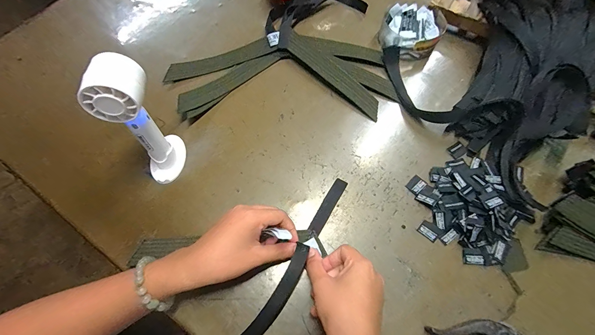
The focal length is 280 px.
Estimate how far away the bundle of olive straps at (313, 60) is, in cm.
43.4
